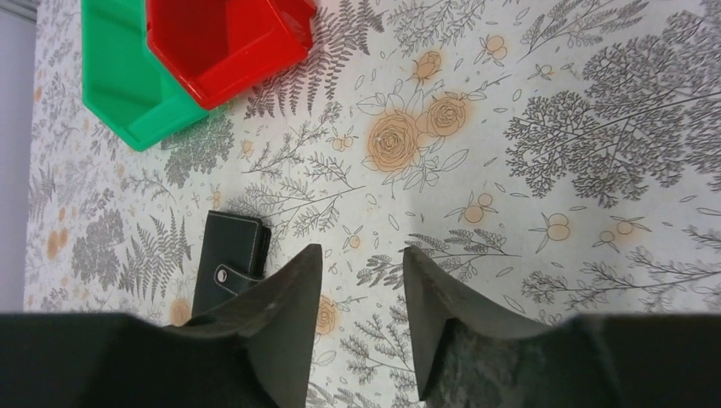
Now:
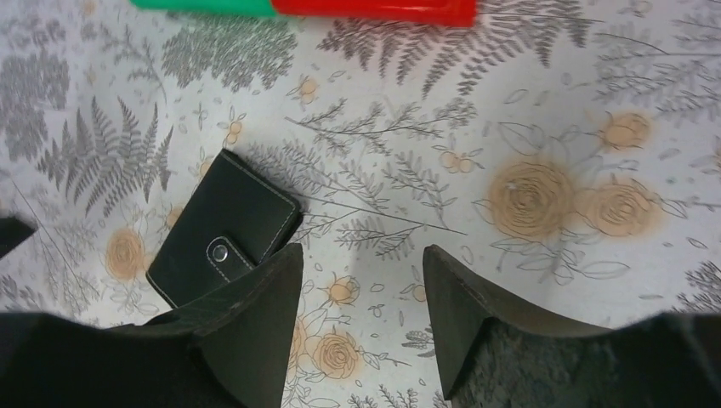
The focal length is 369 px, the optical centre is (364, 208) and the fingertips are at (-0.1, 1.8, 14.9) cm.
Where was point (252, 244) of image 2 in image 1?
[240, 261]
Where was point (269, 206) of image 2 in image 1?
[244, 231]
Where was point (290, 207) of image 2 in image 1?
[255, 225]
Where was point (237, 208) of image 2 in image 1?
[226, 242]
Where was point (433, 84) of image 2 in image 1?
[312, 103]
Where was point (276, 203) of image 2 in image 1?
[248, 227]
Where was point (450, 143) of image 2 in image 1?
[334, 133]
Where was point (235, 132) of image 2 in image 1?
[217, 198]
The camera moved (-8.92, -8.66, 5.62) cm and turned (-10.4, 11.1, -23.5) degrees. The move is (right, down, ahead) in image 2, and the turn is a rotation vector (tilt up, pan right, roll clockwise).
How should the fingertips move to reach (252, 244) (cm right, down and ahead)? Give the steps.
Same point in image 1: (240, 261)
Lens distortion: small
With the camera's turn undone = (240, 261) rotated by (10.4, -11.1, 23.5) degrees = (157, 123)
Disparity in y = 123 - 244 = -121 px
Pixels from centre = 123 - 208 = -85 px
Depth = (focal length × move down - pixels from centre × move ahead) / disparity = (369 × (-8.66) - (-85) × 5.62) / (-121) = (-3195.54 - (-477.7)) / (-121) = -2717.84 / (-121) = 22.5 cm
Right of the camera = (x - centre x) × depth / focal length = (252 - 364) × 22.5 / 369 = -6.8 cm
Down from the camera = (y - centre y) × depth / focal length = (244 - 208) × 22.5 / 369 = 2.2 cm
From the fingertips = (right, down, depth) - fingertips = (-6.8, 2.2, 22.5) - (-0.1, 1.8, 14.9) = (-6.7, 0.4, 7.6) cm
Between the fingers? no
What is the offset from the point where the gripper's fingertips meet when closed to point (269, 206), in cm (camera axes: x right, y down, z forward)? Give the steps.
Same point in image 1: (244, 231)
Lens distortion: small
With the camera's turn undone = (244, 231) rotated by (10.4, -11.1, 23.5) degrees = (173, 94)
Disparity in y = 94 - 206 = -112 px
Pixels from centre = 94 - 208 = -114 px
Depth = (focal length × move down - pixels from centre × move ahead) / disparity = (369 × (-8.66) - (-114) × 5.62) / (-112) = (-3195.54 - (-640.68)) / (-112) = -2554.86 / (-112) = 22.8 cm
Right of the camera = (x - centre x) × depth / focal length = (269 - 364) × 22.8 / 369 = -5.9 cm
Down from the camera = (y - centre y) × depth / focal length = (206 - 208) × 22.8 / 369 = -0.1 cm
From the fingertips = (right, down, depth) - fingertips = (-5.9, -0.1, 22.8) - (-0.1, 1.8, 14.9) = (-5.8, -1.9, 7.9) cm
Between the fingers? no
